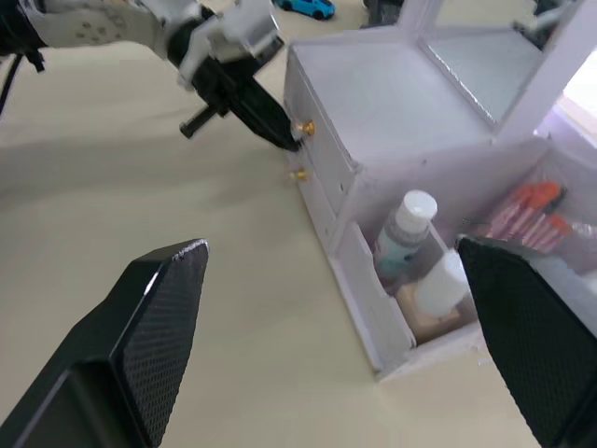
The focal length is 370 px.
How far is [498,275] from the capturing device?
8.3cm

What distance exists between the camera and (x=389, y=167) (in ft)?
0.814

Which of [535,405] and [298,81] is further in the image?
[298,81]

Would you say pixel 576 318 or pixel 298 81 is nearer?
pixel 576 318

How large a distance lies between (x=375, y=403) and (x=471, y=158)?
7.81 inches

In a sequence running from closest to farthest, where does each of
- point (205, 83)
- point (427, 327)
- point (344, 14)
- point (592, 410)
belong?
point (592, 410)
point (427, 327)
point (205, 83)
point (344, 14)

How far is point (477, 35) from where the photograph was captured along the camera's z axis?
1.189 ft

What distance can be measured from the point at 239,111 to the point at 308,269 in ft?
0.491

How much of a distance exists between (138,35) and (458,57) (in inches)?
11.25

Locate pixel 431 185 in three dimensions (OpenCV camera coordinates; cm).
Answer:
(10.5, -2.7, 28.5)

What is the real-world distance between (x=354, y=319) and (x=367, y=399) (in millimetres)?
60

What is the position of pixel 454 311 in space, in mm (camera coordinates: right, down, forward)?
(100, 58, 230)

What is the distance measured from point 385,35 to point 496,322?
33.6cm

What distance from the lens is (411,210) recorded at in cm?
24.1

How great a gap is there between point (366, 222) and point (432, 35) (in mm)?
201

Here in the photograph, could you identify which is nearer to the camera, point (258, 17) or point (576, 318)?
point (576, 318)

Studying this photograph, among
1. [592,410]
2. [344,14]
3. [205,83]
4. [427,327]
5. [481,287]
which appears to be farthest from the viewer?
[344,14]

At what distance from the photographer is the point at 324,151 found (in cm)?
28.2

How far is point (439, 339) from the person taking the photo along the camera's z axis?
0.227m

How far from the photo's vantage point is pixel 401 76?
318 millimetres

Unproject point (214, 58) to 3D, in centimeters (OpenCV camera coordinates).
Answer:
(-6.5, -12.8, 28.7)

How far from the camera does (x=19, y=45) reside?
304 millimetres

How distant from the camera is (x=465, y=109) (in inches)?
11.74
